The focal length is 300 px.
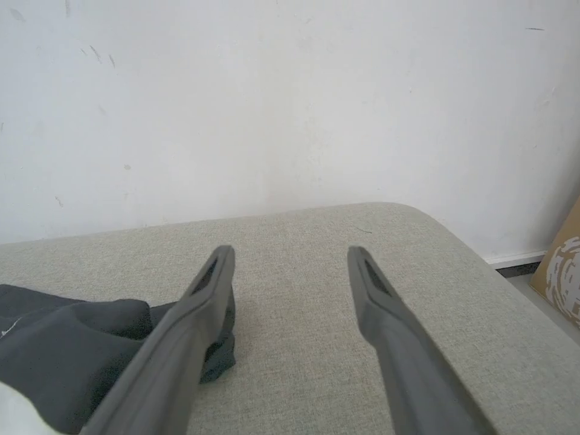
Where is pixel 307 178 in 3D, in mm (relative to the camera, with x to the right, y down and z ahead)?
(29, -69, 530)

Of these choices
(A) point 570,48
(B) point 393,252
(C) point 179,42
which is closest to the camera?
(B) point 393,252

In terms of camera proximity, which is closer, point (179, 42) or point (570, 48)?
point (179, 42)

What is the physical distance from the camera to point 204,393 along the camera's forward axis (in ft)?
0.644

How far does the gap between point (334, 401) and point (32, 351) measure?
178mm

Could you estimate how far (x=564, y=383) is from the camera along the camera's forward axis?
8.26 inches

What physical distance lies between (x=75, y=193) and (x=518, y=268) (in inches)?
38.72

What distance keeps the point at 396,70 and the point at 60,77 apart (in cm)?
47.4

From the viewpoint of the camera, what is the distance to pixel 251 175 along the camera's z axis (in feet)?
1.671

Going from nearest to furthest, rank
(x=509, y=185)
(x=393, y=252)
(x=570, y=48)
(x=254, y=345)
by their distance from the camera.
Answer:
(x=254, y=345) → (x=393, y=252) → (x=570, y=48) → (x=509, y=185)

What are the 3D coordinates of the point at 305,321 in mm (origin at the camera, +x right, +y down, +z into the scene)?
(12, 86, 246)

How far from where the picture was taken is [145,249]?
34.5 centimetres

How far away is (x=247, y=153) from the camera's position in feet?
1.600

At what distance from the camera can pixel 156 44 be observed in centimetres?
38.4

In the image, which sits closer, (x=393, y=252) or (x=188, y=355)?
(x=188, y=355)

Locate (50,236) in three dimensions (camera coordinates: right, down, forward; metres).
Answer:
(-0.412, 0.033, 0.503)

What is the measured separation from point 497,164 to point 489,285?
15.36 inches

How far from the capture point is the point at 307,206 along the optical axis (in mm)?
562

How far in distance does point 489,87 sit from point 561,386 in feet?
1.531

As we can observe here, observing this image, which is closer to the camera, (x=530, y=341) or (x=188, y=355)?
(x=188, y=355)

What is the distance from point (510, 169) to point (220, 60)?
1.914 ft

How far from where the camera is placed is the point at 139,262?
0.318 m

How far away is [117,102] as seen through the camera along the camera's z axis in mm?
414
